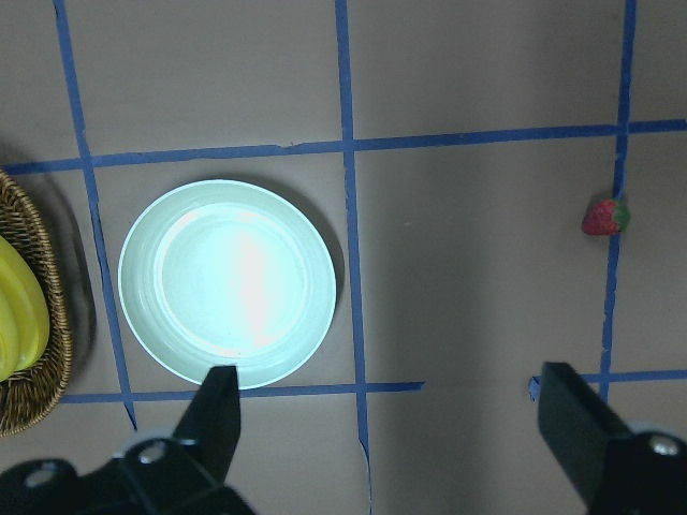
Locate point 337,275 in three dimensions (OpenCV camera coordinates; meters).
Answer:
(-0.013, 0.018, 0.471)

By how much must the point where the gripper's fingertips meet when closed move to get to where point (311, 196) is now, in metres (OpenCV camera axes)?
(-0.048, -0.092, 0.294)

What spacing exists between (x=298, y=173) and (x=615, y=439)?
1.226 ft

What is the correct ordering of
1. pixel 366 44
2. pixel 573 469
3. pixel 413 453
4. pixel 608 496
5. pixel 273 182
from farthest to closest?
pixel 413 453, pixel 273 182, pixel 366 44, pixel 573 469, pixel 608 496

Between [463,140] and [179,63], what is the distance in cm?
25.2

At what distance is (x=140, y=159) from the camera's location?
1.473ft

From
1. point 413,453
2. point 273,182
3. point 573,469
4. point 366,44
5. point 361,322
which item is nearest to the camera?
point 573,469

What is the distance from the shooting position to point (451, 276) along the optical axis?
46.8 centimetres

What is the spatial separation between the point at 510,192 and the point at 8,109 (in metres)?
0.451

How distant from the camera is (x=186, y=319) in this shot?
47.8 centimetres

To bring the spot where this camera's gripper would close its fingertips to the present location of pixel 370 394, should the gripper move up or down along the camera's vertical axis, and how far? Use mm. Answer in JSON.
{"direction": "down", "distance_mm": 100}

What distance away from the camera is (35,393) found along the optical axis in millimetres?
485

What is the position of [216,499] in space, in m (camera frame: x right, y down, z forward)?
(-0.021, 0.039, 0.080)

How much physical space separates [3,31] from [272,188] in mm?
262

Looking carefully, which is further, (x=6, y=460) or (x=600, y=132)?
(x=6, y=460)

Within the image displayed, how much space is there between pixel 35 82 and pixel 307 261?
0.283 m

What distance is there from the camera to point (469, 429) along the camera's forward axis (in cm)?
50.8

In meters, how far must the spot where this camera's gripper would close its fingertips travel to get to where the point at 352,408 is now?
0.364

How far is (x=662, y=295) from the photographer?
469 millimetres

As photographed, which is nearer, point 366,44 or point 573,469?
point 573,469

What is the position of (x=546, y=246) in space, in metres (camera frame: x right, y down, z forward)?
(0.178, -0.009, 0.459)

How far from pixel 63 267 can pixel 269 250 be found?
19.9 centimetres

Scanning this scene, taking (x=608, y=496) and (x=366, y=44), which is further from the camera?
(x=366, y=44)

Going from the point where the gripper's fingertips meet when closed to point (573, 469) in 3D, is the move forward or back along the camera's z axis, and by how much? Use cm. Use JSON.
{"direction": "back", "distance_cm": 3.7}

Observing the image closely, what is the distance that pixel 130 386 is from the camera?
505 millimetres

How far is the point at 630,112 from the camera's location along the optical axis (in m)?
0.429

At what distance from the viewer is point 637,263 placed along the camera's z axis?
0.462m
